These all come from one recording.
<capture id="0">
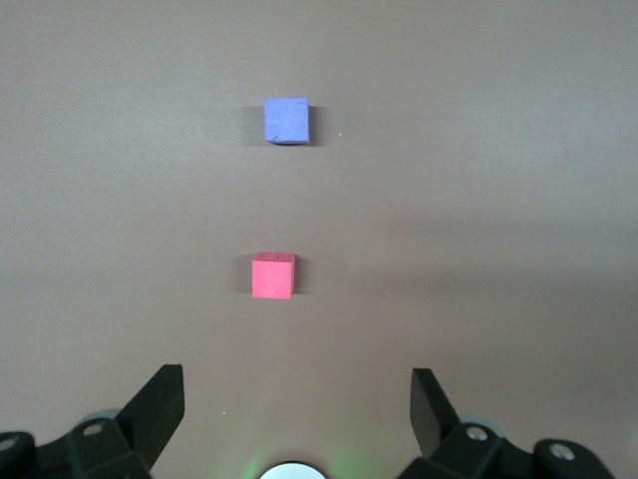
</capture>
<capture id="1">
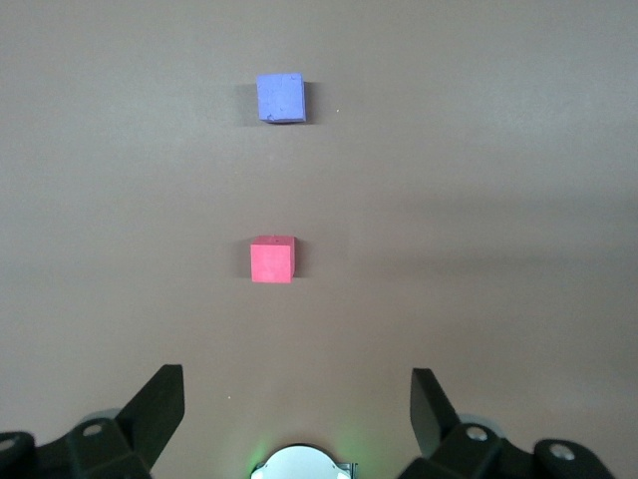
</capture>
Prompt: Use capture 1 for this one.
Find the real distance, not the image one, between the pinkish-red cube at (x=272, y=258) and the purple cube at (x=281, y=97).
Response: Around 230 mm.

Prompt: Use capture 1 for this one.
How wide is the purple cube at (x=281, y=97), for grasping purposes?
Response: Around 64 mm across.

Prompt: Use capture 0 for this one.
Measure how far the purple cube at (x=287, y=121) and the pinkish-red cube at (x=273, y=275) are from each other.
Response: Straight line: 230 mm.

